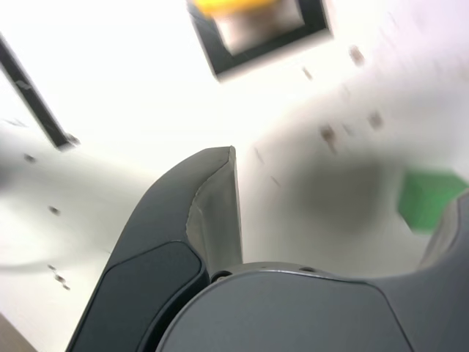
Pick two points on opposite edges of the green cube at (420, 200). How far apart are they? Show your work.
True span ≈ 5.6 cm
Opposite edges: (405, 220), (443, 171)
Span in pixels = √((443 − 405)² + (220 − 171)²) = 62 px
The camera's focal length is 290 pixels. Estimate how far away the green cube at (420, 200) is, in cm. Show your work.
Distance = focal length × true span / span in pixels = 290 × 5.6 / 62 = 26.2 cm
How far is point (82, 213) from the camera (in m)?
0.335
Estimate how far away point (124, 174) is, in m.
0.301
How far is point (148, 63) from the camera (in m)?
0.247
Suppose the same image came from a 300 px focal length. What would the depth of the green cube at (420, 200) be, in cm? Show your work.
Distance = focal length × true span / span in pixels = 300 × 5.6 / 62 = 27.1 cm
